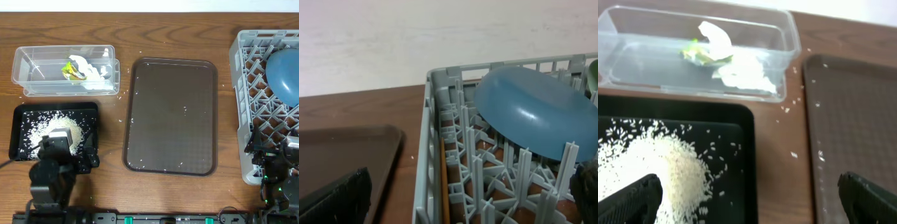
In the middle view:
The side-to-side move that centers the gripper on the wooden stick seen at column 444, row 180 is 31 millimetres to the left.
